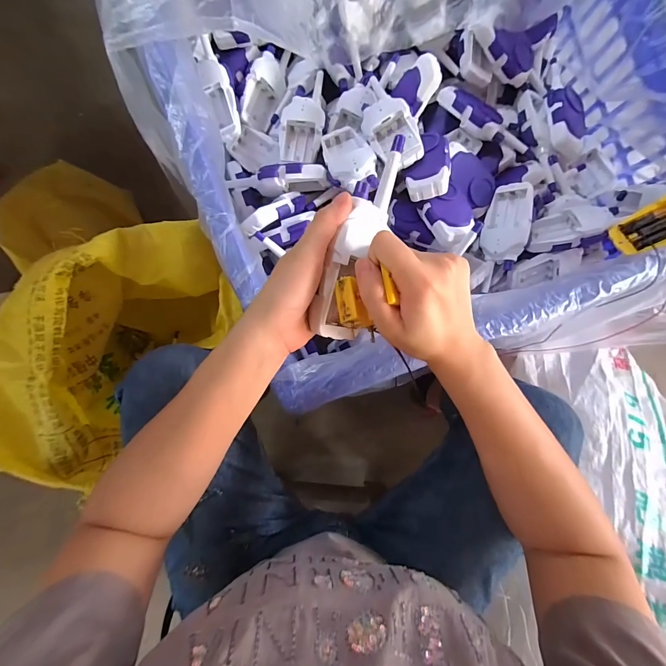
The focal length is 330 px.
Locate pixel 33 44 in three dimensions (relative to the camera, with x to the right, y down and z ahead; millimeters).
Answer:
(-737, -709, 822)

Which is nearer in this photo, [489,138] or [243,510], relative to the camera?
[243,510]

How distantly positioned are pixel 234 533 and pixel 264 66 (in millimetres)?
638

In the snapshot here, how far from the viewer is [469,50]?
50.2 centimetres

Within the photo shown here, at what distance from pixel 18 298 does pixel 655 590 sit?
2.766 ft

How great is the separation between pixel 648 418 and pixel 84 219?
109.1 cm

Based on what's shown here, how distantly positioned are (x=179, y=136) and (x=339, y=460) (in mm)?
665

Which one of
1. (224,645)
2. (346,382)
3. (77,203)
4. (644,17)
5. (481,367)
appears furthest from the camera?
(77,203)

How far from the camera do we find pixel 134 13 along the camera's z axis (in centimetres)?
32.3

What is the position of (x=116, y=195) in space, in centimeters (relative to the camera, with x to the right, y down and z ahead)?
(-45.5, -28.9, 70.2)

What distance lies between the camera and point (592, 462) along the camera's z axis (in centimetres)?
49.1

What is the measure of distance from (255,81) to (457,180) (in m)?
0.338

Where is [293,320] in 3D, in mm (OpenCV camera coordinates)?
(-29, -9, 245)

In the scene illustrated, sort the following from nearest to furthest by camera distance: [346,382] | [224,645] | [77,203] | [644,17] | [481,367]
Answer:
[224,645]
[481,367]
[346,382]
[644,17]
[77,203]

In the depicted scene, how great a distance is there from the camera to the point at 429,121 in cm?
57.7

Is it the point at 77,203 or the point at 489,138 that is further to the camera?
the point at 77,203

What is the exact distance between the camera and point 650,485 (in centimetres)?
47.8

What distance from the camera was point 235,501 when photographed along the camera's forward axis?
1.156 ft

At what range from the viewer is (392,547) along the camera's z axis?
1.343 ft

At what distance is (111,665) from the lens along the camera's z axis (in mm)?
186

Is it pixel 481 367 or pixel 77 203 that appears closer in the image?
pixel 481 367

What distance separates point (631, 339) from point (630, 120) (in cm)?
32.3

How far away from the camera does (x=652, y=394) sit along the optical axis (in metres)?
0.609
